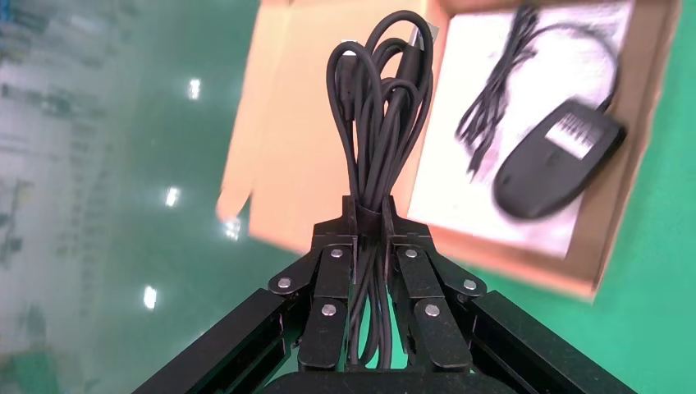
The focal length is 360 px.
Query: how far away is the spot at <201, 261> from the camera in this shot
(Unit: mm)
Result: 566 millimetres
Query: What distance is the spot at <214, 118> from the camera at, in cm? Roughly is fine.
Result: 56 centimetres
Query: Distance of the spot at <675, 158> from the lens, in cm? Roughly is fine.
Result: 25 centimetres
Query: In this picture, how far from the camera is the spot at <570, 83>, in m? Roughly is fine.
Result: 0.29 metres
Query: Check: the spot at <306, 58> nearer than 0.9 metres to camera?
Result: yes
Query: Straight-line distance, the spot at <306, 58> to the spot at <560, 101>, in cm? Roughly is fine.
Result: 27 centimetres
